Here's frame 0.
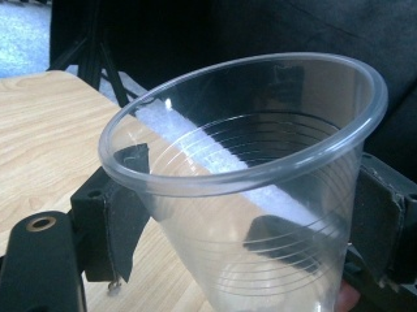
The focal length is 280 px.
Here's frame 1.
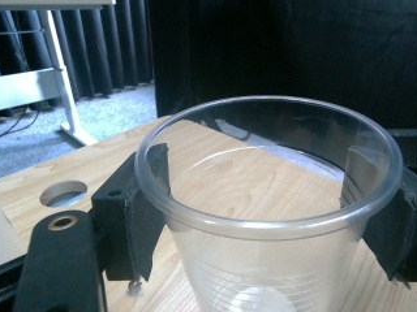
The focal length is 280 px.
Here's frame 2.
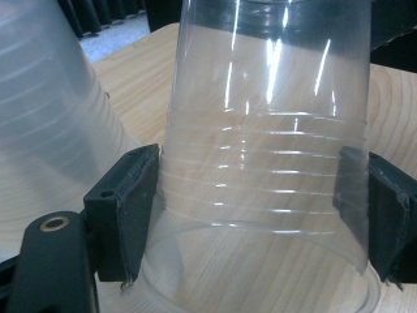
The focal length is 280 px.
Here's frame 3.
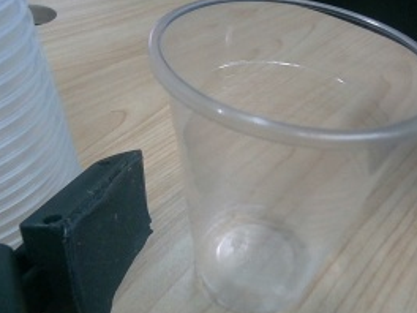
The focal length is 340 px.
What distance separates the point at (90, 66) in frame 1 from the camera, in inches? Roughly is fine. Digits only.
82
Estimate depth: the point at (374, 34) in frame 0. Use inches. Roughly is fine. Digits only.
34
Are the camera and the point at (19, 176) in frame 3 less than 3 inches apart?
No
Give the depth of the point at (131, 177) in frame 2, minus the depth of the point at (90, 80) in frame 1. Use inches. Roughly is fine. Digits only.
-80
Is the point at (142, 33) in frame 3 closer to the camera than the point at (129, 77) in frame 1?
Yes
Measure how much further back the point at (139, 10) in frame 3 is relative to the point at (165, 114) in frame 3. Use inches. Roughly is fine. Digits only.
5
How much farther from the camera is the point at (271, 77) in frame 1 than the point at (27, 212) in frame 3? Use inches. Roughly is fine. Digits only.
46
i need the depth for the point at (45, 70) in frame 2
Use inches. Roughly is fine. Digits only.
3
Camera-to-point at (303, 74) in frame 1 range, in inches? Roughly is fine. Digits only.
45
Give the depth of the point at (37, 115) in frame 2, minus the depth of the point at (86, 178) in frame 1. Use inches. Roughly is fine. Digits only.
-11
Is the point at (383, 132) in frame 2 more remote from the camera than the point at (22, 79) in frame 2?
Yes
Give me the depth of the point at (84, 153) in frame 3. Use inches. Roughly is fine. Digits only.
7
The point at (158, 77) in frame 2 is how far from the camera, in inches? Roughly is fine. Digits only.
15
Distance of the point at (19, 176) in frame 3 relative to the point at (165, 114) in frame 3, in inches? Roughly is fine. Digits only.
5
